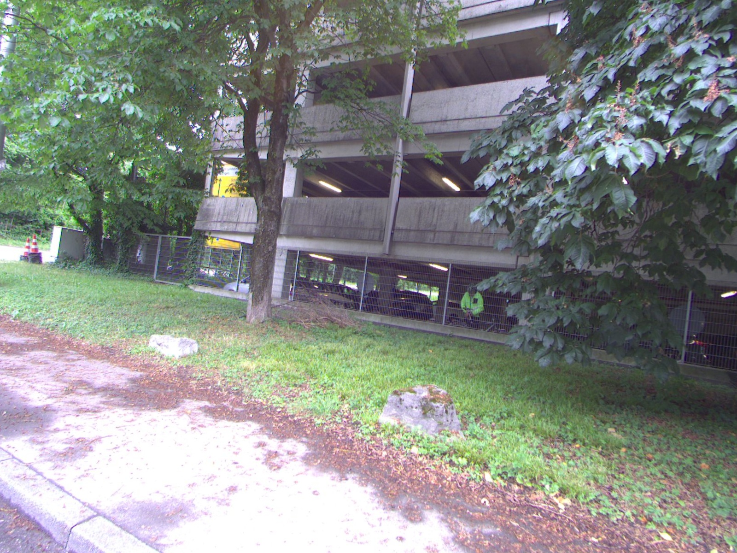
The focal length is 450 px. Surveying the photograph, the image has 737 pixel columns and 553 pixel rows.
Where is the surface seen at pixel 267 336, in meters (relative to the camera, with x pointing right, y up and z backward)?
(-1.76, -1.00, -7.87)

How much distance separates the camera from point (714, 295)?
4.17 m

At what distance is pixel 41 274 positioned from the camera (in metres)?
14.2

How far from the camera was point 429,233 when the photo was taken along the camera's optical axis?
1200cm

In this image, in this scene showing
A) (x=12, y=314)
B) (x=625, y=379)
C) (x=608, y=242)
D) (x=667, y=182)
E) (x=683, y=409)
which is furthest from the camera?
(x=12, y=314)

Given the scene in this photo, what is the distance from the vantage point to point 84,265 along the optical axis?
18.8m

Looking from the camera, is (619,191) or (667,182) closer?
(619,191)

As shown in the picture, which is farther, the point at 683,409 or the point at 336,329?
the point at 336,329

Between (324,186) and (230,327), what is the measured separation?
39.3 feet

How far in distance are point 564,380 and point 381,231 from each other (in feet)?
23.4

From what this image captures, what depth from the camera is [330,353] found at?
7.00 meters

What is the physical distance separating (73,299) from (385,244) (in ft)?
25.2

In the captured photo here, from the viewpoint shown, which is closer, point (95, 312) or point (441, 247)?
point (95, 312)

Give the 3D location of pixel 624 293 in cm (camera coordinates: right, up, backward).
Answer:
(256, -17, -462)

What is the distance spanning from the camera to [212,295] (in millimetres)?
15651

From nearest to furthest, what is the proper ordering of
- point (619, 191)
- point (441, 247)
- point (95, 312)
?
point (619, 191), point (95, 312), point (441, 247)

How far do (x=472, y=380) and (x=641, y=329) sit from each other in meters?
2.41

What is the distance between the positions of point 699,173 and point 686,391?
4286 mm

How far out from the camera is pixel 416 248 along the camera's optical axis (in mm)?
12385

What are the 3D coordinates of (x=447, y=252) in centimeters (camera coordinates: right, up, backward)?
(204, 61, -1195)

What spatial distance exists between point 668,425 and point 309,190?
699 inches

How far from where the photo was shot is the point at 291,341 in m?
7.59

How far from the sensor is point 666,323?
4.36 meters
